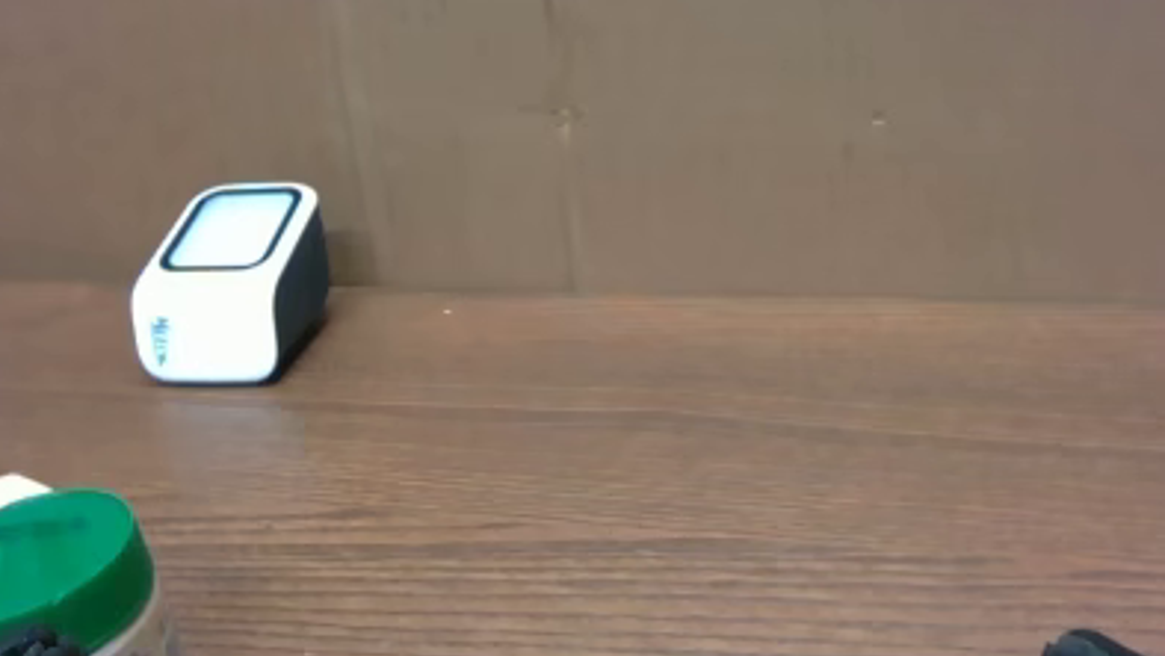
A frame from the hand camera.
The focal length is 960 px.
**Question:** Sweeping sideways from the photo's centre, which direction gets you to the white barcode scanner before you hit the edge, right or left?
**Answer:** Left

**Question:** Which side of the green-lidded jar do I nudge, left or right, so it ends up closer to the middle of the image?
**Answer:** Left

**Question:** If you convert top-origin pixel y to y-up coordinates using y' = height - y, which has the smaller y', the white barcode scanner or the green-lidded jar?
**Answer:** The green-lidded jar

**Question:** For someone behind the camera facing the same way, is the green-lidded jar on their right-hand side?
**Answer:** No

